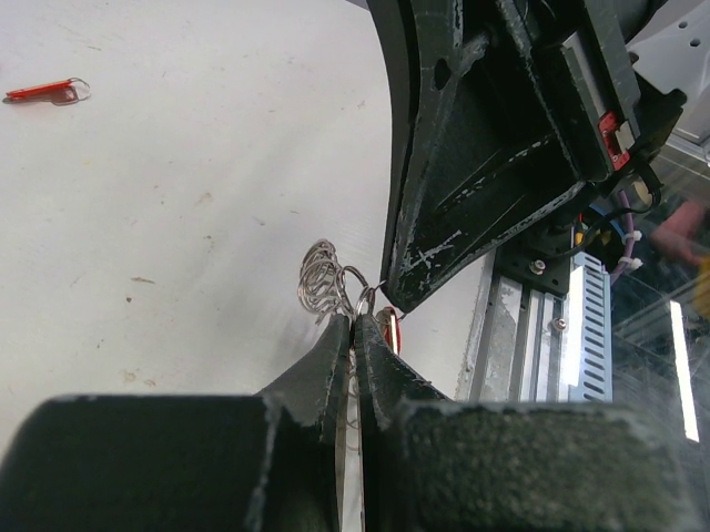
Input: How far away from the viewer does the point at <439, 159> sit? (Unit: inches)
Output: Approximately 5.8 in.
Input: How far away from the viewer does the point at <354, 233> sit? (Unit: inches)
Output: Approximately 14.5 in.
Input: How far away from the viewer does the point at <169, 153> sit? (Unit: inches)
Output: Approximately 14.3 in.
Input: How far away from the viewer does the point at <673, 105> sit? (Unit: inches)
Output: Approximately 11.7 in.
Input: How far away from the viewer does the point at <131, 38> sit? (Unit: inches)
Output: Approximately 16.9 in.
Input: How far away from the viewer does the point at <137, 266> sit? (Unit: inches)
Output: Approximately 11.9 in.
